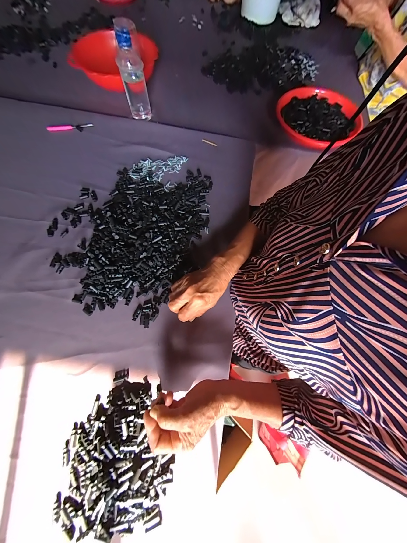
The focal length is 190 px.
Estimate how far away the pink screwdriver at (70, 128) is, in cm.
51.2
